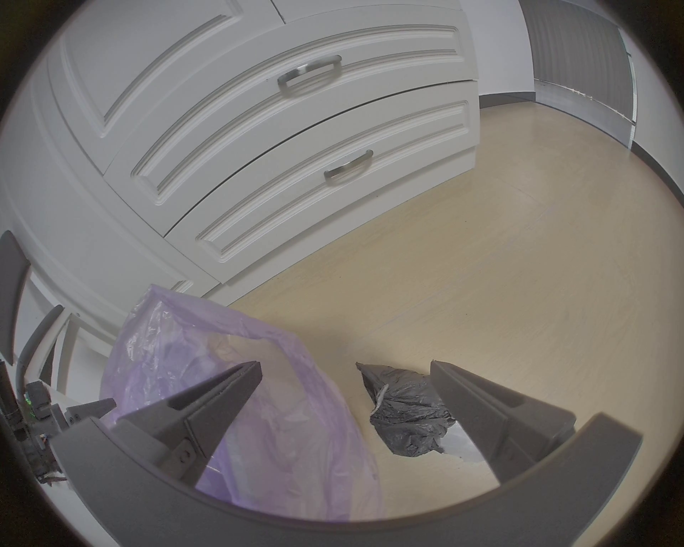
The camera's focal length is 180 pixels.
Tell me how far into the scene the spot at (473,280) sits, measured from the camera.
28.7 cm.
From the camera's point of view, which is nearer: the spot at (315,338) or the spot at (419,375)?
The nearer one is the spot at (419,375).
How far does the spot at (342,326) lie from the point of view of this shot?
33.6 cm, roughly.
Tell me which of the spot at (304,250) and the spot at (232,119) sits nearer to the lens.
The closer one is the spot at (232,119).
